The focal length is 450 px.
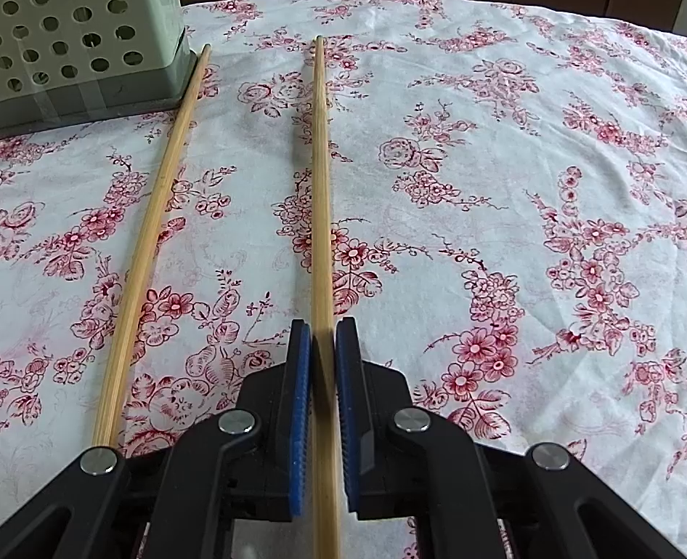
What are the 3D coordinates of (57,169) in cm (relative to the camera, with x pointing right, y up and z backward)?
(-13.5, 4.9, -17.6)

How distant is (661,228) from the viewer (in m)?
0.161

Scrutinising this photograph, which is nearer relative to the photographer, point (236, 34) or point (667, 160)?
point (667, 160)

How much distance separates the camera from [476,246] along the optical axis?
0.155 m

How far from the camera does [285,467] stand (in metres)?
0.072

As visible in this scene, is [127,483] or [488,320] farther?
[488,320]

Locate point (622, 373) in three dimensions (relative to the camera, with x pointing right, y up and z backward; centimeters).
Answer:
(9.2, -3.4, -12.6)

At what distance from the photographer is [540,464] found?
2.66 inches

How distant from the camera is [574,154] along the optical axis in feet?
0.617

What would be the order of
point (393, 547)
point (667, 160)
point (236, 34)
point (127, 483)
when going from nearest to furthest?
1. point (127, 483)
2. point (393, 547)
3. point (667, 160)
4. point (236, 34)

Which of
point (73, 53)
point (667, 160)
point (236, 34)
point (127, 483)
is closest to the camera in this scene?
point (127, 483)

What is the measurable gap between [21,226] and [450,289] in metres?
0.176

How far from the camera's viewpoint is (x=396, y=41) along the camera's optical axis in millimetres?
239

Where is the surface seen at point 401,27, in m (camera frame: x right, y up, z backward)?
(0.039, 0.158, -0.251)

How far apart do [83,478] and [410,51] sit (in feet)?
0.825

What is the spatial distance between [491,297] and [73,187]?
0.176m

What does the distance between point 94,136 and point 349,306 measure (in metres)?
0.155

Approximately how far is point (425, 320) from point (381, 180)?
0.207ft

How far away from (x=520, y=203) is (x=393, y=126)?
2.66 inches

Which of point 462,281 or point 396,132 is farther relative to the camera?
point 396,132

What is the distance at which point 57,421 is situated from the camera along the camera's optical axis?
0.115 metres

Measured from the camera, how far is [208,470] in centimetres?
6.7

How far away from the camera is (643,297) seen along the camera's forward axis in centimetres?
14.2
